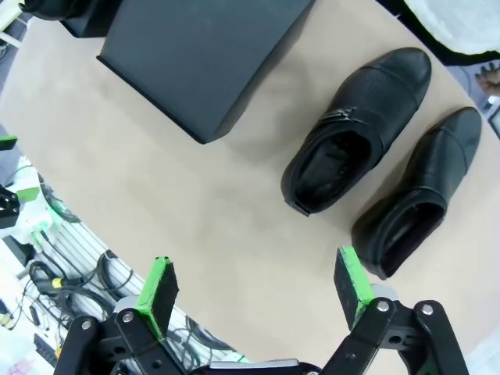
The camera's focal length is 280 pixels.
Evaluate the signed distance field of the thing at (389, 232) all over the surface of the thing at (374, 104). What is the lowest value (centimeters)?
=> 4.0 centimeters.
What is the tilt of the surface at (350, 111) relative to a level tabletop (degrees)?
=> 59 degrees.
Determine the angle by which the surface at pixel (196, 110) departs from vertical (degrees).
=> 76 degrees.
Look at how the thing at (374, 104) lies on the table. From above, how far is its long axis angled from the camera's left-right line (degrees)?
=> 45 degrees.
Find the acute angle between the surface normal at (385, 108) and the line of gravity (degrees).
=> 33 degrees.
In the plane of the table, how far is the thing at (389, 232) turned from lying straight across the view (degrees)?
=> 48 degrees.
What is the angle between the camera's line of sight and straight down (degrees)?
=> 17 degrees.
